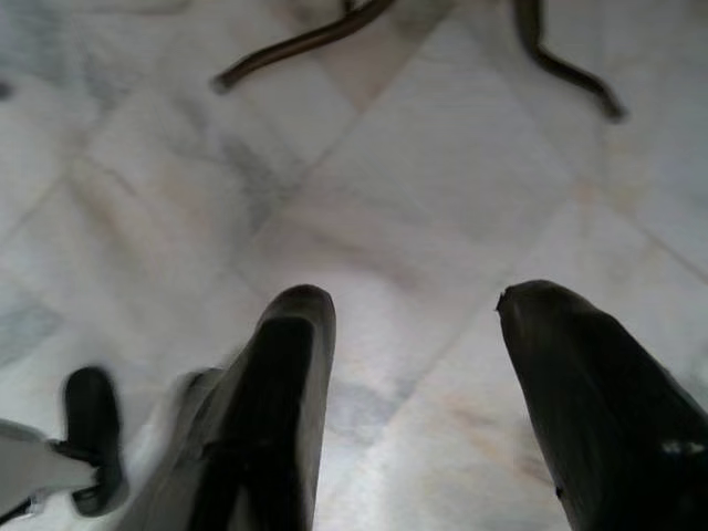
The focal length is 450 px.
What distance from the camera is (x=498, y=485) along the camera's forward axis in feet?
2.107

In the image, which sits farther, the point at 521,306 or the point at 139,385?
the point at 139,385

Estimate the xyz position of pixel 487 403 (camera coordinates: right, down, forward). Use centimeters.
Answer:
(19.4, 20.7, 65.3)

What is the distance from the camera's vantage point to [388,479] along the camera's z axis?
64.0 cm

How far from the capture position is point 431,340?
0.657 m

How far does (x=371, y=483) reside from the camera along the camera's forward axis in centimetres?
63.9

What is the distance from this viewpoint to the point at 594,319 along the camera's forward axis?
0.075 meters

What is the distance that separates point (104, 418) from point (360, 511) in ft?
1.219

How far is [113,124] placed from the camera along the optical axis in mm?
665

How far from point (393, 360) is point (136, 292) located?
0.384 m

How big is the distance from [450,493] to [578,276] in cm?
37.4

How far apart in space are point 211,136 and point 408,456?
551 millimetres

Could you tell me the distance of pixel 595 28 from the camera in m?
0.833

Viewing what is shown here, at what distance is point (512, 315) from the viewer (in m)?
0.096

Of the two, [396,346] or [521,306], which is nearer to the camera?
[521,306]

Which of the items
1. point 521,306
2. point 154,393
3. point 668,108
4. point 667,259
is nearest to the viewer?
point 521,306

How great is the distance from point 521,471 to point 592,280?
30.4 cm

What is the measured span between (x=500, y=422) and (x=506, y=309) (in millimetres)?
620

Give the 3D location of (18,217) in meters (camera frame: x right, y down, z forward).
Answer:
(-0.486, -0.064, 0.647)

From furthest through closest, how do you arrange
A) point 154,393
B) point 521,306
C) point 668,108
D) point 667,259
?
1. point 668,108
2. point 667,259
3. point 154,393
4. point 521,306

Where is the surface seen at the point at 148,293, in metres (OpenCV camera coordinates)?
(-0.296, 0.046, 0.646)

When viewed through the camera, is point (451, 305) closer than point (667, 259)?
Yes

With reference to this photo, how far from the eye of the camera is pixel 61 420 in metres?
0.629
